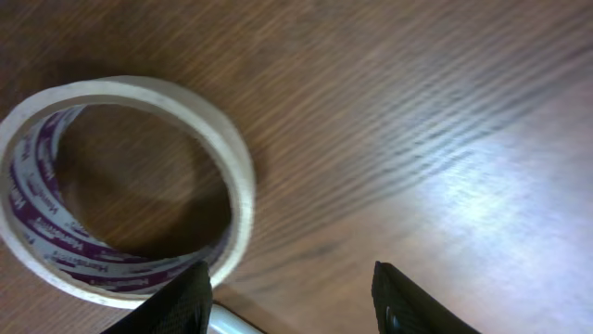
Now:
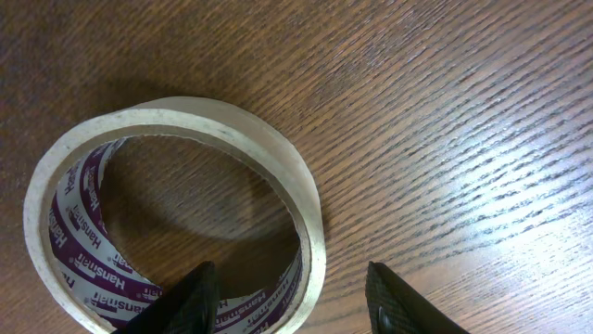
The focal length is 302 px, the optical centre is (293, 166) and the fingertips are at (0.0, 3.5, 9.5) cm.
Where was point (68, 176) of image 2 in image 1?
[24, 143]
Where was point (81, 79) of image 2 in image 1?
[31, 61]
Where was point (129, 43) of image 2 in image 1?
[75, 29]
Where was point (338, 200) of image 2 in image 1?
[268, 162]
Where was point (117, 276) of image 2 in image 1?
[74, 239]
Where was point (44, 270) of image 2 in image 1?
[4, 229]
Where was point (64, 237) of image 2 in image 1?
[22, 200]
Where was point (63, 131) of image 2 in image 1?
[16, 103]
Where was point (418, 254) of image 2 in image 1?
[338, 206]
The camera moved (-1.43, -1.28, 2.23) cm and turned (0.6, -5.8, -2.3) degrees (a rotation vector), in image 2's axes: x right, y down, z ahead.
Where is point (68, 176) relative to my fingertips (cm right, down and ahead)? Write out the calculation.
Same point in image 1: (24, 143)
Lens distortion: small
With the camera's turn undone = (24, 143) rotated by (-0.6, 5.8, 2.3) degrees = (76, 139)
Disparity in y = 139 - 176 = -37 px
Pixels from centre = 139 - 166 = -27 px
Depth = (focal length · move down - pixels from centre · move ahead) / disparity = (302 · (-1.28) - (-27) · 2.23) / (-37) = (-386.56 - (-60.21)) / (-37) = -326.35 / (-37) = 8.8 cm
Right of the camera = (x - centre x) · depth / focal length = (68 - 293) · 8.8 / 302 = -6.6 cm
Down from the camera = (y - centre y) · depth / focal length = (176 - 166) · 8.8 / 302 = 0.3 cm
From the fingertips = (right, down, depth) - fingertips = (-6.6, 0.3, 8.8) - (0.0, 3.5, 9.5) = (-6.6, -3.2, -0.7) cm
If I closed now, would that point be between the fingertips? no
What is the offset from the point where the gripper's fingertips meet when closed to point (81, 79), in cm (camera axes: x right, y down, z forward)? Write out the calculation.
Same point in image 1: (31, 61)
Lens distortion: small
With the camera's turn undone = (31, 61) rotated by (-0.6, 5.8, 2.3) degrees = (85, 63)
Disparity in y = 63 - 79 = -16 px
Pixels from centre = 63 - 166 = -103 px
Depth = (focal length · move down - pixels from centre · move ahead) / disparity = (302 · (-1.28) - (-103) · 2.23) / (-16) = (-386.56 - (-229.69)) / (-16) = -156.87 / (-16) = 9.8 cm
Right of the camera = (x - centre x) · depth / focal length = (81 - 293) · 9.8 / 302 = -6.9 cm
Down from the camera = (y - centre y) · depth / focal length = (79 - 166) · 9.8 / 302 = -2.8 cm
From the fingertips = (right, down, depth) - fingertips = (-6.9, -2.8, 9.8) - (0.0, 3.5, 9.5) = (-6.9, -6.3, 0.3) cm
If I closed now, would that point be between the fingertips? no
